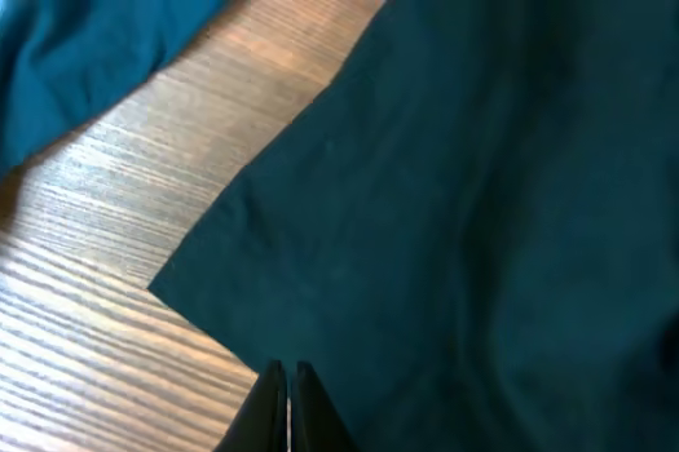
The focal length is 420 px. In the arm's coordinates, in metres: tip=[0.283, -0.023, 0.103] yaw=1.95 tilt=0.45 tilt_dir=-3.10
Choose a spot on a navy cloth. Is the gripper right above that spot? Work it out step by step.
Navy cloth: at (32, 78)
Where the gripper would land: (254, 292)
Error right in the image ~ -0.092 m
Error up in the image ~ 0.093 m
Image right, in the arm's axes = (cos(yaw), sin(yaw)) = (cos(1.95), sin(1.95)) = (-0.370, 0.929)
Image up, in the arm's axes = (-sin(yaw), cos(yaw)) = (-0.929, -0.370)
Move = error right * image right + error up * image up = -0.092 * (-0.370, 0.929) + 0.093 * (-0.929, -0.370) = (-0.052, -0.120) m
Goal = tip + move = (0.283, -0.023) + (-0.052, -0.120) = (0.231, -0.143) m
Distance to move = sqrt((-0.052)**2 + (-0.120)**2) = 0.131 m
Lined up (within 0.02 m)? 0.131 >= 0.02, so no
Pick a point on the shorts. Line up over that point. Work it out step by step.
Shorts: at (499, 233)
Where the gripper would land: (254, 292)
Error right in the image ~ 0.133 m
Error up in the image ~ 0.030 m
Image right, in the arm's axes = (cos(yaw), sin(yaw)) = (cos(1.95), sin(1.95)) = (-0.370, 0.929)
Image up, in the arm's axes = (-sin(yaw), cos(yaw)) = (-0.929, -0.370)
Move = error right * image right + error up * image up = 0.133 * (-0.370, 0.929) + 0.030 * (-0.929, -0.370) = (-0.077, 0.112) m
Goal = tip + move = (0.283, -0.023) + (-0.077, 0.112) = (0.206, 0.089) m
Distance to move = sqrt((-0.077)**2 + 0.112**2) = 0.136 m
Lined up before the move (within 0.02 m)? 0.136 >= 0.02, so no
